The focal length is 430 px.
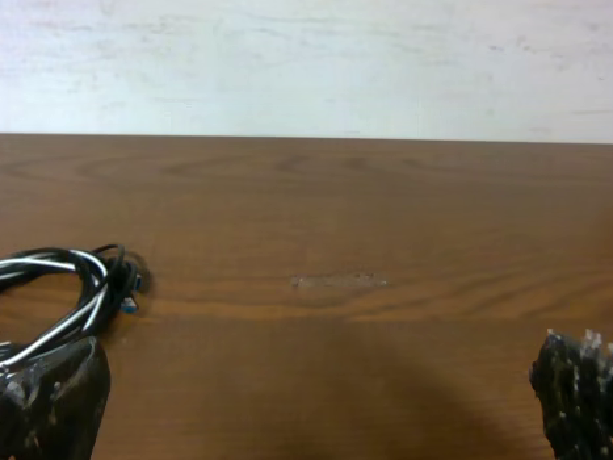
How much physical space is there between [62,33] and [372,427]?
57.0cm

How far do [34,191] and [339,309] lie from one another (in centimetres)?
37.0

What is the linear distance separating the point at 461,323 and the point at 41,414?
310 millimetres

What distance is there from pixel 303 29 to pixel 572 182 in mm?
391

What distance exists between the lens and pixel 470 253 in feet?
1.324

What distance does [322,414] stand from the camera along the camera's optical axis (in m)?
0.266

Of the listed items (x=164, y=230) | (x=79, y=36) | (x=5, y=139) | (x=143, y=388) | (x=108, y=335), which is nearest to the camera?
(x=143, y=388)

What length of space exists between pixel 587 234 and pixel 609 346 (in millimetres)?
159

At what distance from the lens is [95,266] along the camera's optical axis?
33.6 cm

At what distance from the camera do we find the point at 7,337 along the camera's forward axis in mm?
309

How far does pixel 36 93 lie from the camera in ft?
1.867

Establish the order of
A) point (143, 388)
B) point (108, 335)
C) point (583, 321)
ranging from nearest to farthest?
point (143, 388)
point (108, 335)
point (583, 321)

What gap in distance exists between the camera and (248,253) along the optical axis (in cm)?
39.5

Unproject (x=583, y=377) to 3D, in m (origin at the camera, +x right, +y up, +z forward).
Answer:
(0.052, -0.028, 0.078)

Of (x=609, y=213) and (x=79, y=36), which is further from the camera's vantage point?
(x=79, y=36)

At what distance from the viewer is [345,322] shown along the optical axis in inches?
12.96

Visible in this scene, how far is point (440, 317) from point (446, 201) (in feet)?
0.607

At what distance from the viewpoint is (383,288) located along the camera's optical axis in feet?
1.185

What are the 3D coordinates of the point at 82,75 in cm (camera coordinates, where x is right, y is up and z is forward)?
(-29.4, 20.2, 55.8)

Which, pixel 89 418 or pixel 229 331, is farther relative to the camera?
pixel 229 331

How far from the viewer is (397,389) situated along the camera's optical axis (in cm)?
28.1

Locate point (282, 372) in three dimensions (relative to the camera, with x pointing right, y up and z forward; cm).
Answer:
(-1.6, -9.7, 29.1)
